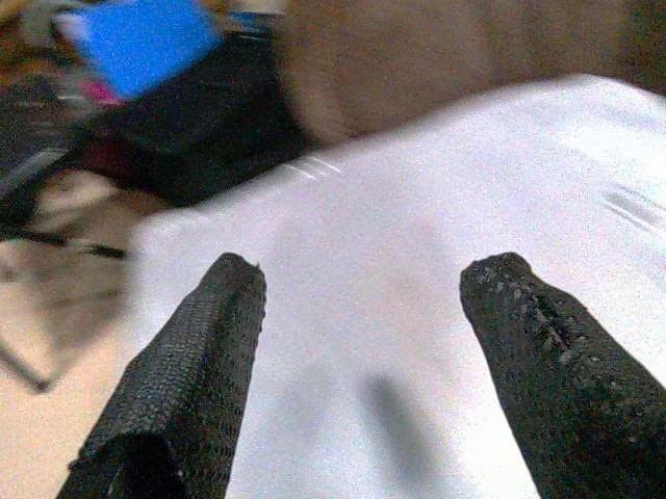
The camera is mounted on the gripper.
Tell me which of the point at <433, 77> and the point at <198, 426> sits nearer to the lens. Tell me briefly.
the point at <198, 426>
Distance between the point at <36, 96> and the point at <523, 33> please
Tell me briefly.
About 88.9 centimetres, straight-line.
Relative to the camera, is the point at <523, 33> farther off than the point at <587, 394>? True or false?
true
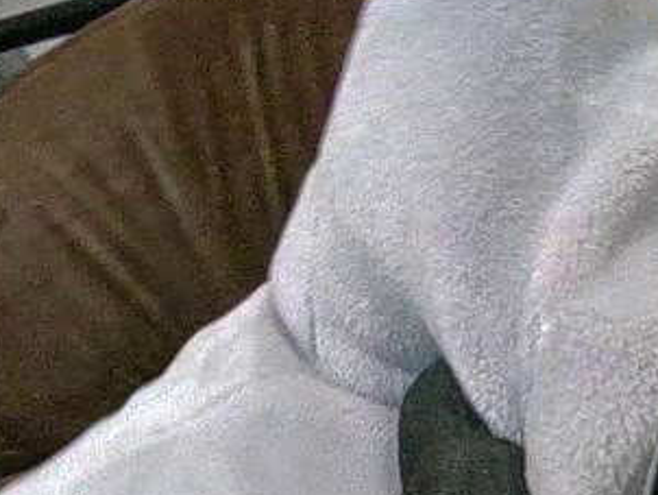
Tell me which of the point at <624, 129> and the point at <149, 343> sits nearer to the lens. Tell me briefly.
the point at <624, 129>
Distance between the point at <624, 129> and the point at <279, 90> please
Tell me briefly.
About 78.9 centimetres, straight-line.
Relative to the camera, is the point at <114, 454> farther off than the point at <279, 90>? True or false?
false
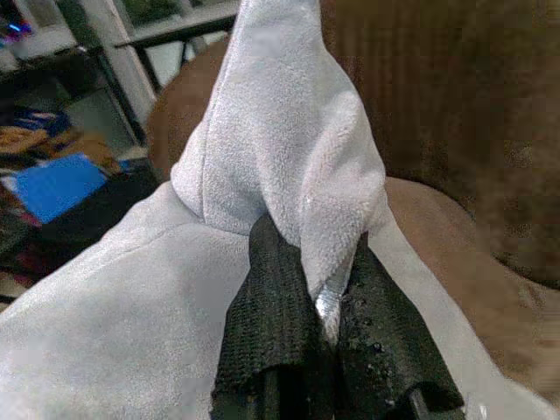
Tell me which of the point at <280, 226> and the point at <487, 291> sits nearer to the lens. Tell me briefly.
the point at <280, 226>
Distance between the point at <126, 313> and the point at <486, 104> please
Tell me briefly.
About 56.5 centimetres, straight-line.
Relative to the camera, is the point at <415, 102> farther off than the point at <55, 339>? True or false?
true
